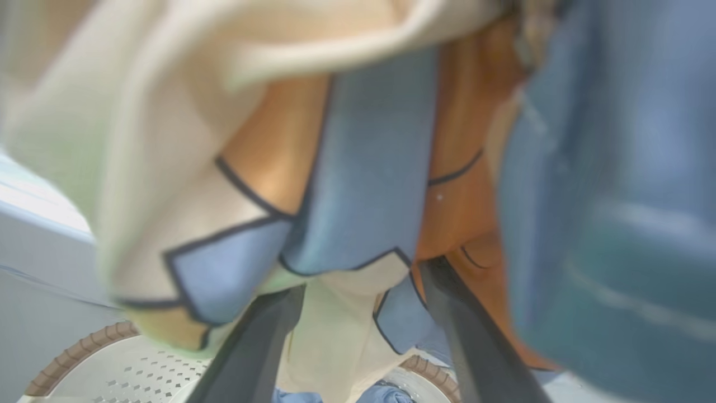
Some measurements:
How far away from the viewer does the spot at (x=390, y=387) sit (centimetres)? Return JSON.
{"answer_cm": 21.5}
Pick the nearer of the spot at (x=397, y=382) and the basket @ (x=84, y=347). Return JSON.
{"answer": "basket @ (x=84, y=347)"}
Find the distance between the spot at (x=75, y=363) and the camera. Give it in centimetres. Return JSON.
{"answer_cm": 15.1}
